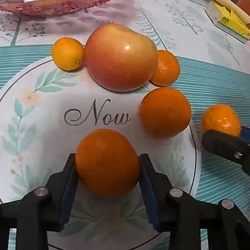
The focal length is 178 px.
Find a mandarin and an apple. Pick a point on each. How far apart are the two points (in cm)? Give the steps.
Mandarin: at (107, 161), depth ~ 9.2 cm
Apple: at (121, 60), depth ~ 13.1 cm
Offset across the image ~ 6.7 cm
Depth offset = 13.1 - 9.2 = 3.9 cm
Total distance = sqrt(offset across the image**2 + depth offset**2) = sqrt(6.7**2 + 3.9**2) = 7.8 cm
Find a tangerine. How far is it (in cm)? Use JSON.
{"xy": [165, 68], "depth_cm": 16.6}
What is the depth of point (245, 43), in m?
0.400
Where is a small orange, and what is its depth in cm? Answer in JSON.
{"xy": [67, 53], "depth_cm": 15.3}
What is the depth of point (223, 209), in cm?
5.7
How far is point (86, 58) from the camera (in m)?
0.151
